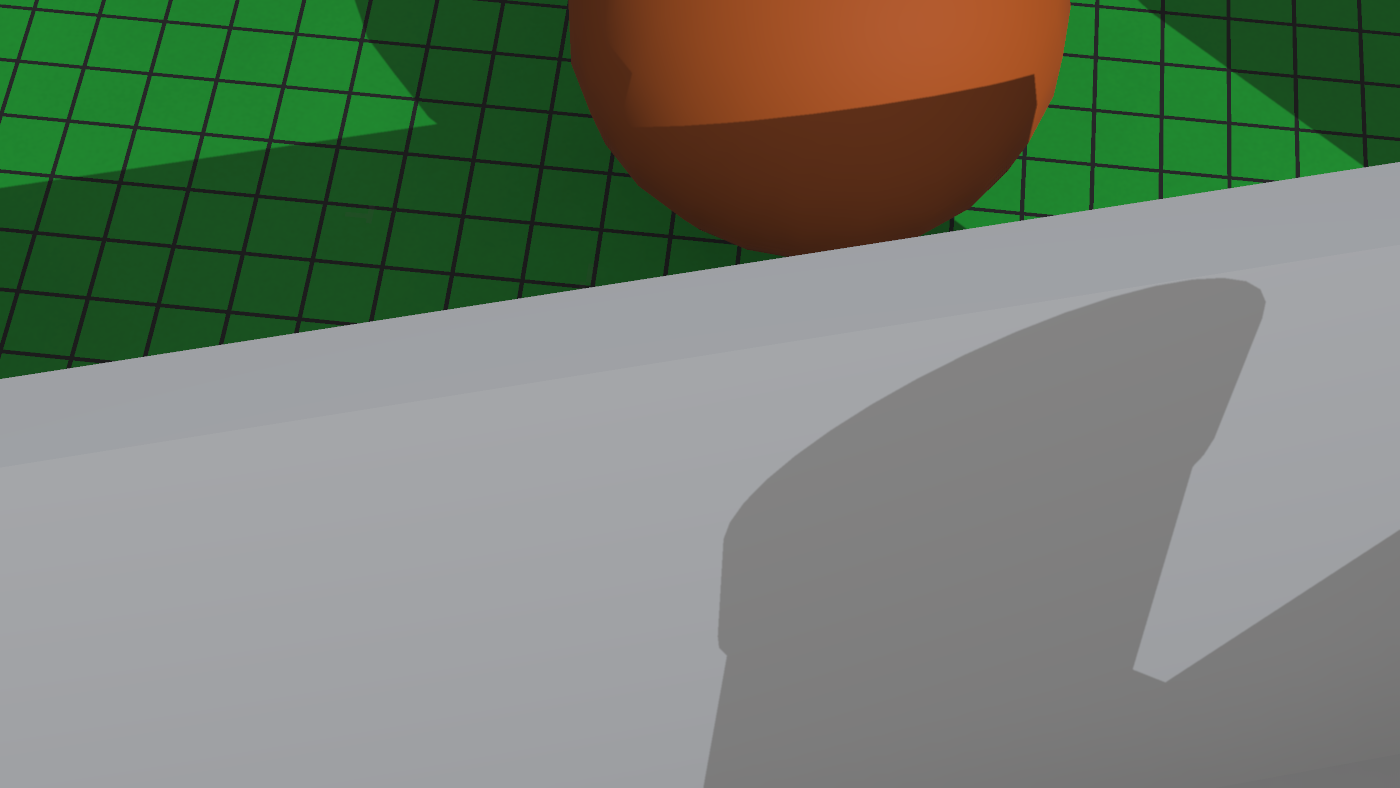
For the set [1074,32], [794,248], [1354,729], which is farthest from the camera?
[1074,32]

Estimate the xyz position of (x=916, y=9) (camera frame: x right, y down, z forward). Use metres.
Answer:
(0.025, -0.045, 0.289)

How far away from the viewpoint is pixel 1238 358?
203 mm

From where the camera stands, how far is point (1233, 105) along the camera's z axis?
1.148ft

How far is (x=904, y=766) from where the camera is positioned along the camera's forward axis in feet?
0.88

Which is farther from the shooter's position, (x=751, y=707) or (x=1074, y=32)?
(x=1074, y=32)

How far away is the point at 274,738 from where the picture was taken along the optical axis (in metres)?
0.23

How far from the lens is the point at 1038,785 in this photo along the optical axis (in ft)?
0.92

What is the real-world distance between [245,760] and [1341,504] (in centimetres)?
10.6

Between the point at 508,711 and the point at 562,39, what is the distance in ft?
0.47

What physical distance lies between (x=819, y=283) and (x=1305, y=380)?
4.7 centimetres

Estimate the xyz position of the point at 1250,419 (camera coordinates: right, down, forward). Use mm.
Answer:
(47, 2, 213)

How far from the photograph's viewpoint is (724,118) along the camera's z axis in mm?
294

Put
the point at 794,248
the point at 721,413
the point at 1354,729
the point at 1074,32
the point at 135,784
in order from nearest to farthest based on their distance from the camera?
the point at 721,413 < the point at 135,784 < the point at 1354,729 < the point at 794,248 < the point at 1074,32

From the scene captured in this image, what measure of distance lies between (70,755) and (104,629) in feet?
0.08

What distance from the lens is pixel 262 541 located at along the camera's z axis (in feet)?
0.65

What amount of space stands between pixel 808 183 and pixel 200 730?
0.11 metres

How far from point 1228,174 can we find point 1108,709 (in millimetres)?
106

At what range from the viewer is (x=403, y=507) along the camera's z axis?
0.20 m

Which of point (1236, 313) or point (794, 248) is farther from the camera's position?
point (794, 248)

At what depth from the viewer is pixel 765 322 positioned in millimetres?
187

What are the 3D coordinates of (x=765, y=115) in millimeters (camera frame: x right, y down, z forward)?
(8, -33, 293)

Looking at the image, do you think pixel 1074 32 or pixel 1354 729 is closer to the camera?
pixel 1354 729
